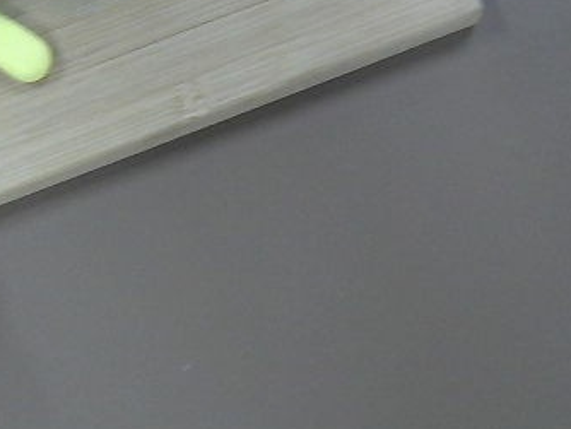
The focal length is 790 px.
distance camera pixel 358,313
Measure in mm.
about 394 millimeters
what is distance of pixel 91,264 to the camera
Measure in mm.
about 405 millimeters
depth from camera for pixel 272,123
Measure in mm.
about 408 millimeters
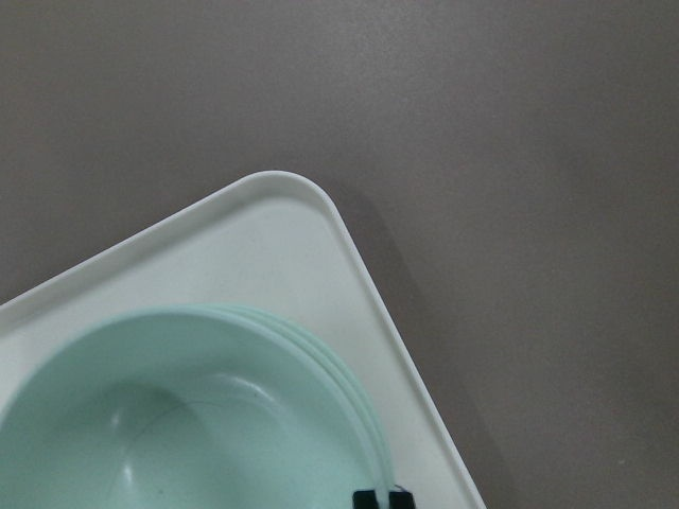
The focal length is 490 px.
distance camera pixel 118,243
Measure in mm.
about 255 millimeters
what is distance of pixel 92,193 to the camera
Measure in mm.
about 258 millimeters
depth from camera for pixel 330,487
Measure in mm.
about 202 millimeters
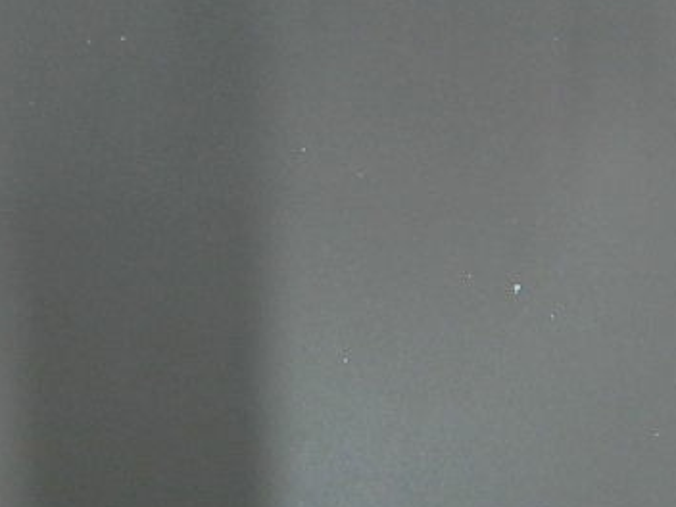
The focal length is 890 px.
distance camera pixel 367,363
Measure in mm.
about 354 millimeters
what is distance of pixel 421,73 to the camera
Measure in mm.
about 341 millimeters
depth from camera for pixel 388,436
Measure in mm.
about 357 millimeters
